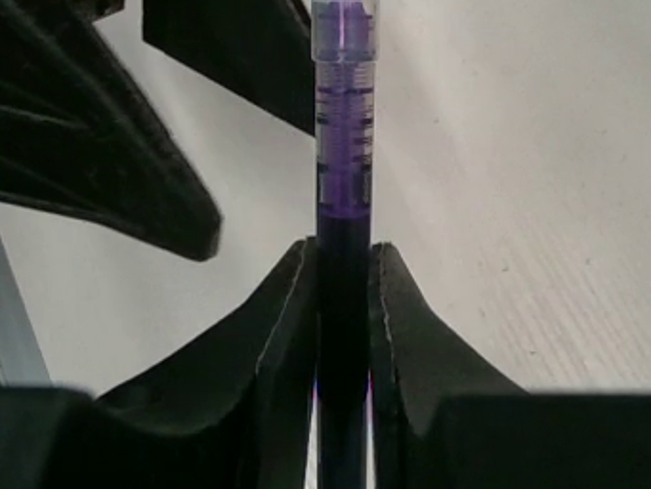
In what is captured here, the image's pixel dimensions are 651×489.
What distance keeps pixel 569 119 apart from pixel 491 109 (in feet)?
0.110

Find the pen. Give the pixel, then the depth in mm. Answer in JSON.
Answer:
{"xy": [344, 71], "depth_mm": 117}

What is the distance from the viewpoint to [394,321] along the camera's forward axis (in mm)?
102

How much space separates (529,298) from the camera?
30.1cm

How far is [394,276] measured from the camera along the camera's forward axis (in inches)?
4.88

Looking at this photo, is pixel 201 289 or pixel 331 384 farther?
pixel 201 289

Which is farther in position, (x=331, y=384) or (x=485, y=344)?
(x=485, y=344)

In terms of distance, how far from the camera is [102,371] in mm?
326

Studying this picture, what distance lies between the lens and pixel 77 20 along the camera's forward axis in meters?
0.150

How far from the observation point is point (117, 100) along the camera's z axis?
0.153 meters

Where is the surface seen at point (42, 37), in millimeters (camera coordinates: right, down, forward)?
(-55, -40, 146)

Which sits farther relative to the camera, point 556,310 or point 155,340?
point 155,340

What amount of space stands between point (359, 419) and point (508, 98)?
0.218 meters

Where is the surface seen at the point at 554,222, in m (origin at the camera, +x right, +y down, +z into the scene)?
(0.095, -0.009, 0.304)

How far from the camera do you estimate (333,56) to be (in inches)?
4.61

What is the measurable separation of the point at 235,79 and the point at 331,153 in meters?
0.107

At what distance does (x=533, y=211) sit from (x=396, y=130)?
0.223 feet

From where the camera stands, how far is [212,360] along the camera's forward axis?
90 millimetres
